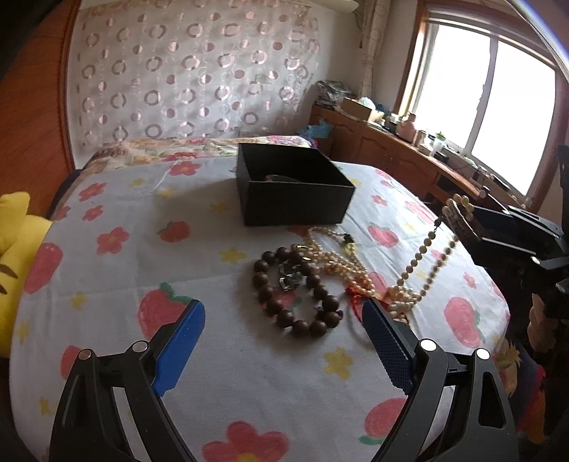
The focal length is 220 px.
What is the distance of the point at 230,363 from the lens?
5.24 inches

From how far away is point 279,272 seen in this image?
203 millimetres

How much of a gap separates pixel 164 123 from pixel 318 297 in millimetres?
2060

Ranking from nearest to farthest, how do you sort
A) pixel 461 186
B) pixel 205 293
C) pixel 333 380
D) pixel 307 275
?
pixel 333 380 < pixel 205 293 < pixel 307 275 < pixel 461 186

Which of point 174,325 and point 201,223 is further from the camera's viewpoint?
point 201,223

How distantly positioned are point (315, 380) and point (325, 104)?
234.9 centimetres

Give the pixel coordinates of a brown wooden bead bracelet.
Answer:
(284, 317)

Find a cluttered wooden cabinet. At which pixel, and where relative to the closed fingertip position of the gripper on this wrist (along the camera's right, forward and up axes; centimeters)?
[409, 155], offset (84.1, 108.7, 61.4)

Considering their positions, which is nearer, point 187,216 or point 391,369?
point 391,369

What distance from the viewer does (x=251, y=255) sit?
21.4 cm

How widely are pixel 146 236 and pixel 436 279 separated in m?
0.36

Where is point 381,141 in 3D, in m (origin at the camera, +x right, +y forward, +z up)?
(0.729, 1.396, 0.749)

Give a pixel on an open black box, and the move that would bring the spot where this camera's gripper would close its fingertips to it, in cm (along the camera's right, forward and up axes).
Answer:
[295, 203], offset (1.3, 10.5, 7.7)

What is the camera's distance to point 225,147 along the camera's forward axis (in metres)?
1.14

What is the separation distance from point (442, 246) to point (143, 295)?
419 millimetres

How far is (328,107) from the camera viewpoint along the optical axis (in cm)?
187.1

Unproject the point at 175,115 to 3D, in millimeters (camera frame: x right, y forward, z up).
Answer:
(-969, 1529, 1125)

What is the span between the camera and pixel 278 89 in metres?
1.72

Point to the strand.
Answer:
(416, 259)

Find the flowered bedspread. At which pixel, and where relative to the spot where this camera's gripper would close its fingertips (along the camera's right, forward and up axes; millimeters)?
[142, 248], offset (-144, 60, 28)

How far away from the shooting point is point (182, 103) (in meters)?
1.48

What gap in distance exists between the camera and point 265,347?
0.484 ft
